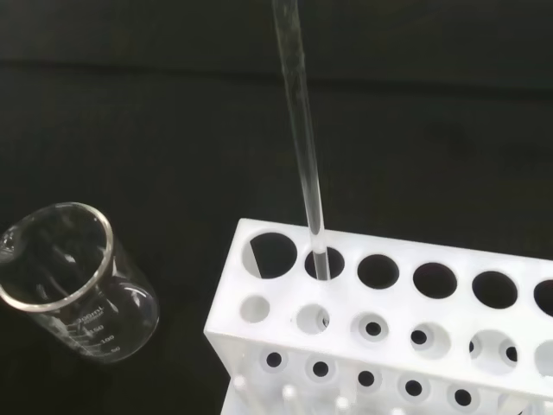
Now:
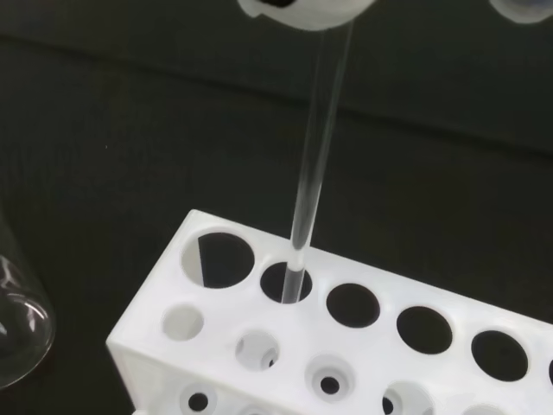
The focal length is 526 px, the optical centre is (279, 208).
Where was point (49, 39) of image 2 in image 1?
[94, 58]
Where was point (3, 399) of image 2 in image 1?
[133, 362]
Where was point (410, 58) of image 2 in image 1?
[415, 16]
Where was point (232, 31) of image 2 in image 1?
[249, 20]
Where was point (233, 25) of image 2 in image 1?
[249, 14]
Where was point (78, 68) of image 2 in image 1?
[125, 82]
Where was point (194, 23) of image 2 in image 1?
[215, 19]
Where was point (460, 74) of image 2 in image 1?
[462, 25]
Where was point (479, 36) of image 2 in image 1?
out of view
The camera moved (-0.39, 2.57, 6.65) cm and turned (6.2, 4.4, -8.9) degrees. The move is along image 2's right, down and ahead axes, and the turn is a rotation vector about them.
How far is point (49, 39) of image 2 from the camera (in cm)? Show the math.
In image 1: (94, 58)
Lens distortion: small
With the camera's turn undone = (94, 58) rotated by (-6.2, -4.4, 8.9) degrees = (75, 85)
Shift in y = 85 - 39 = 46 px
Pixels from centre = 85 - 208 = -123 px
Depth = (focal length × move down - pixels from centre × move ahead) / shift = (526 × 2.57 - (-123) × 6.65) / 46 = (1351.82 - (-817.95)) / 46 = 2169.77 / 46 = 47.2 cm
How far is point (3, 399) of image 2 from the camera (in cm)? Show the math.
In image 1: (133, 362)
Lens distortion: small
With the camera's turn undone = (133, 362) rotated by (-6.2, -4.4, 8.9) degrees = (54, 401)
Shift in x = 54 - 3 = 51 px
Pixels from centre = 54 - 279 = -225 px
Depth = (focal length × move right - pixels from centre × move ahead) / shift = (526 × (-0.39) - (-225) × 6.65) / 51 = (-205.14 - (-1496.25)) / 51 = 1291.11 / 51 = 25.3 cm
